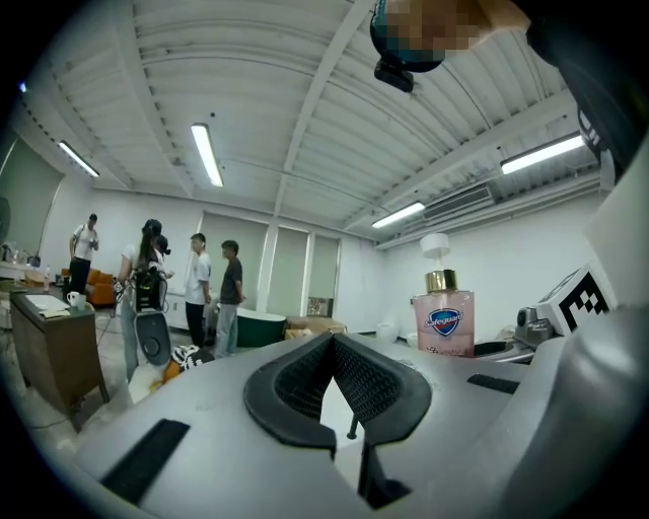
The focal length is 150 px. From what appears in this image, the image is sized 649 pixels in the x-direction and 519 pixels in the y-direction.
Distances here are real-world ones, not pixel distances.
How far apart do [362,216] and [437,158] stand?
172.9 centimetres

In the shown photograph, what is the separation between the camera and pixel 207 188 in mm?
2503

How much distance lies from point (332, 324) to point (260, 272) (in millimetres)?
1892

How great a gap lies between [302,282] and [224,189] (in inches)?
102.78

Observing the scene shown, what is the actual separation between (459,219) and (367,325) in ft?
10.599

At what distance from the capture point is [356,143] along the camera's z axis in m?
1.533

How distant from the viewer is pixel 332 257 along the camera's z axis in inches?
152.84

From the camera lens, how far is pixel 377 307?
4027 millimetres

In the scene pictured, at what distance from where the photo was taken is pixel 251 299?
2.979 metres

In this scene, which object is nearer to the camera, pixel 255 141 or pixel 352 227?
pixel 255 141

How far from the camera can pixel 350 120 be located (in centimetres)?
124.6

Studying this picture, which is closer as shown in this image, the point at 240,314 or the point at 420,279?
the point at 240,314

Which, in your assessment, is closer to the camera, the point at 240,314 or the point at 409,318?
the point at 240,314

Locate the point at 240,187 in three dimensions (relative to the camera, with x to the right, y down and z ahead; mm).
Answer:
(-1634, -1379, 2526)

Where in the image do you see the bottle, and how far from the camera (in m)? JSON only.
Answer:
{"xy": [444, 318], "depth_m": 0.121}

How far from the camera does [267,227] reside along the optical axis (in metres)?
3.356

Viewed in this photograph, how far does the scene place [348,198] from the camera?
273.4cm

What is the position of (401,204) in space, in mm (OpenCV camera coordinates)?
(1397, -1039, 2623)
